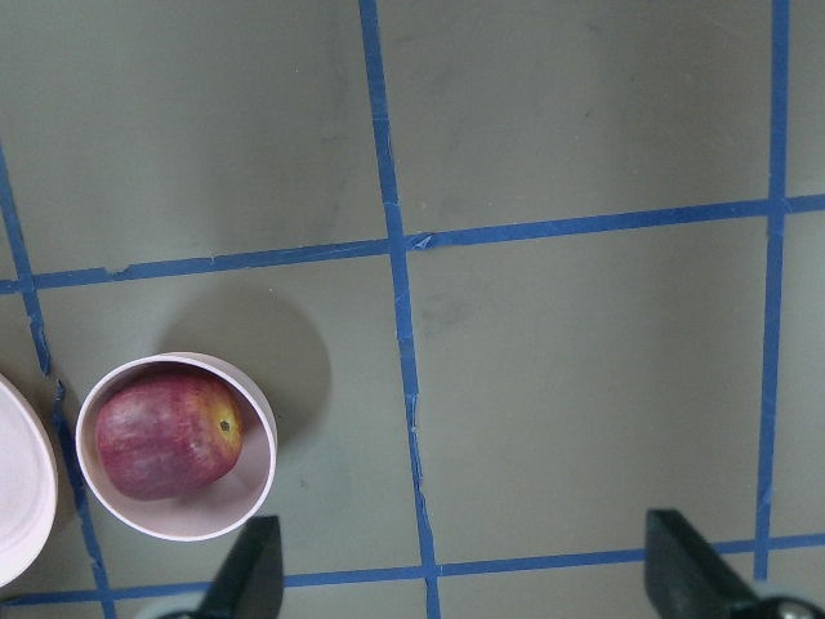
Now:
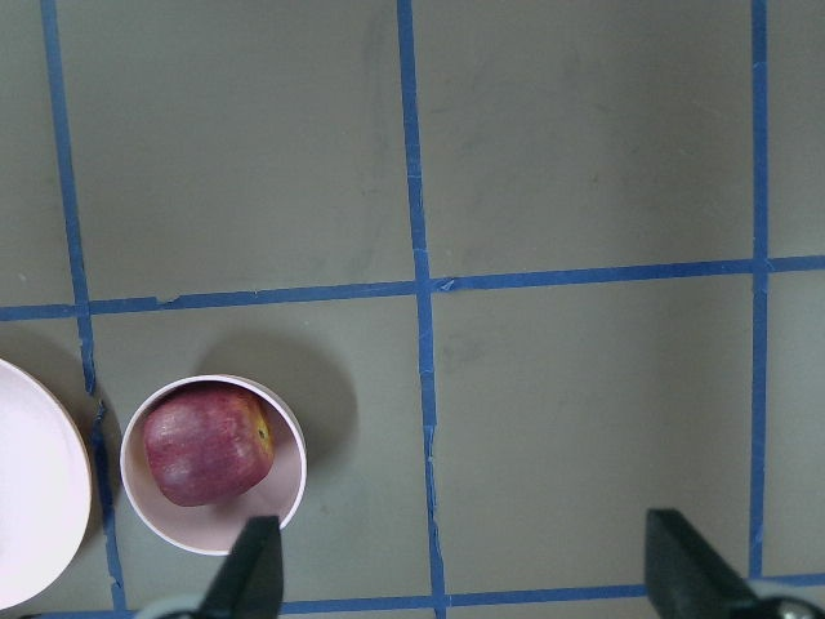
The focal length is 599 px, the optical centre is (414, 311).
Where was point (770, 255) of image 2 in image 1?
[788, 194]
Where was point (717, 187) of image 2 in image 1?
[728, 117]
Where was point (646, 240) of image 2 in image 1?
[646, 182]
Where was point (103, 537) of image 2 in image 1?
[77, 519]
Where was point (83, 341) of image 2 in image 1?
[31, 318]
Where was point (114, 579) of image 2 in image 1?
[93, 559]
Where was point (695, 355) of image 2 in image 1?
[701, 308]
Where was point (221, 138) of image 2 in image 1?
[158, 84]
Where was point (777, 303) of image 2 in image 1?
[794, 248]
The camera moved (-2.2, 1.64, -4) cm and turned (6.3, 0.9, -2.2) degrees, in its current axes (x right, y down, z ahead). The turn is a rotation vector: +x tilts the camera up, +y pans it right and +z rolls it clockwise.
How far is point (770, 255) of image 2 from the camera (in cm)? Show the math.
In image 1: (788, 194)
Lens distortion: small
Corrected for the turn = (788, 194) rotated by (-6.3, -0.9, 2.2) degrees = (773, 276)
Disparity in y = 276 - 255 = 21 px
Pixels from centre = 276 - 311 = -35 px
Depth = (focal length * move down - pixels from centre * move ahead) / disparity = (599 * 1.64 - (-35) * (-4)) / 21 = (982.36 - 140) / 21 = 842.36 / 21 = 40.1 cm
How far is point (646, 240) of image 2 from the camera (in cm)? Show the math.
In image 1: (646, 182)
Lens distortion: small
Corrected for the turn = (646, 182) rotated by (-6.3, -0.9, 2.2) degrees = (635, 259)
Disparity in y = 259 - 240 = 19 px
Pixels from centre = 259 - 311 = -52 px
Depth = (focal length * move down - pixels from centre * move ahead) / disparity = (599 * 1.64 - (-52) * (-4)) / 19 = (982.36 - 208) / 19 = 774.36 / 19 = 40.8 cm
